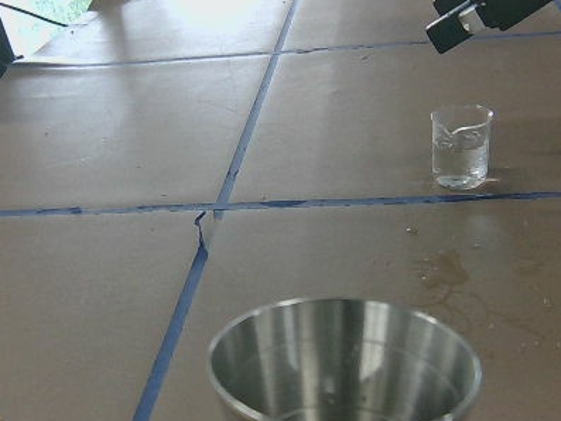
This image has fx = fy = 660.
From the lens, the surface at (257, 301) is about 463 millimetres away.
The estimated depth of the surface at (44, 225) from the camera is 588 millimetres.
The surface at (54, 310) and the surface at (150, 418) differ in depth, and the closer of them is the surface at (150, 418).
